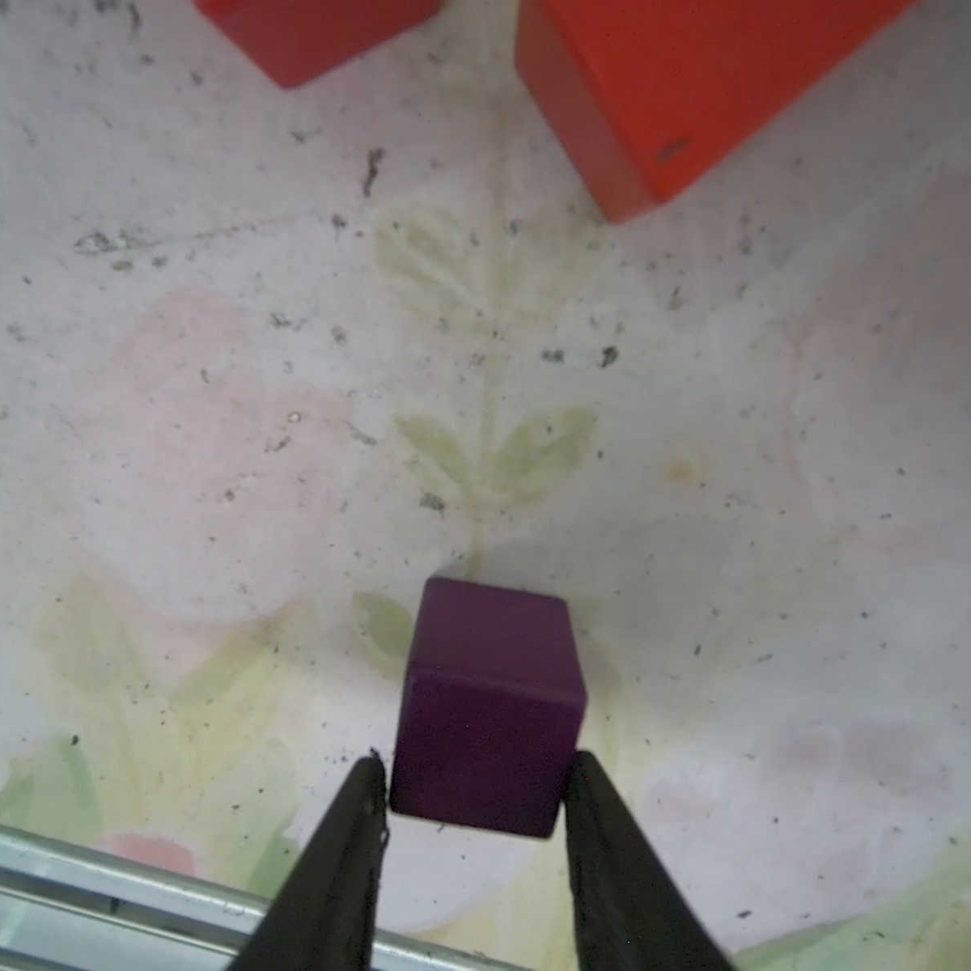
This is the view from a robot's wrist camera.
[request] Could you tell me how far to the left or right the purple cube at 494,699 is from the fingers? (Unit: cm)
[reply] Right: 0.4 centimeters.
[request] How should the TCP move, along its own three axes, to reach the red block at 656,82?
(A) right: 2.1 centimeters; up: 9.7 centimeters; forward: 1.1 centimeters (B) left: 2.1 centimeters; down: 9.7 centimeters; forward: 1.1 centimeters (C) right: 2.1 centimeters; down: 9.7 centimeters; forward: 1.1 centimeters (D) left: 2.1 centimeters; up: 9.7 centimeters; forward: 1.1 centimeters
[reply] (A)
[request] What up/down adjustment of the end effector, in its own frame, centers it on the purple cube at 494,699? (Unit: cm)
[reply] Up: 2.0 centimeters.
